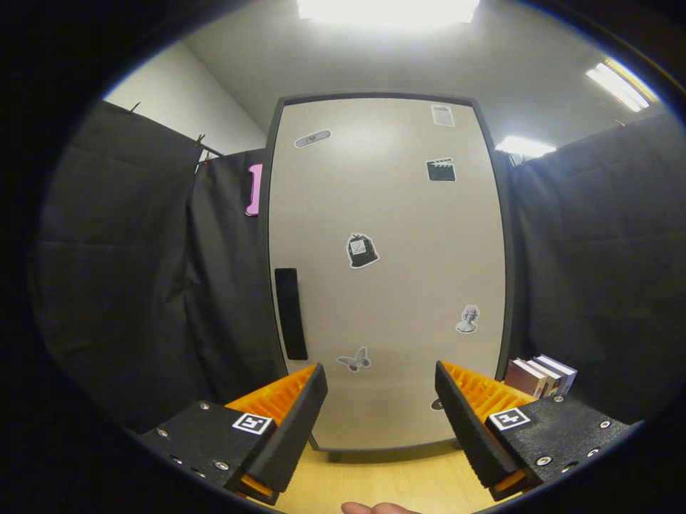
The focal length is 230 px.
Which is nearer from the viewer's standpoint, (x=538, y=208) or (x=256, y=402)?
(x=256, y=402)

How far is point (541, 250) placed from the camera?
29.79 inches

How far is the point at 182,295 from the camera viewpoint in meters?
0.842

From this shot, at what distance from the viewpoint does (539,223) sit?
2.529ft

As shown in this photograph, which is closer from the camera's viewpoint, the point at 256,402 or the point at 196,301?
the point at 256,402

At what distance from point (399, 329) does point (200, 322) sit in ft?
3.034

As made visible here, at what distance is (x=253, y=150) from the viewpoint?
3.643ft

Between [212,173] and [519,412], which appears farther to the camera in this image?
[212,173]

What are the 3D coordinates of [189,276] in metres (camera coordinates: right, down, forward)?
(-0.697, 0.088, 0.882)

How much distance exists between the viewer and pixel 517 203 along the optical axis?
90.1 centimetres

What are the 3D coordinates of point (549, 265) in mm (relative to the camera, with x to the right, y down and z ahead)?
(863, 30, 709)

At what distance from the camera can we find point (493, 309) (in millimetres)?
251

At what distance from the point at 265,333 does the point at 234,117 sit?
2.305 m

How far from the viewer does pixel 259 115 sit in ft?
7.085

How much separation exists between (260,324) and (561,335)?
125.4 cm

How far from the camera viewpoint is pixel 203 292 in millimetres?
877

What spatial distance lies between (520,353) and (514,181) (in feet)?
3.279
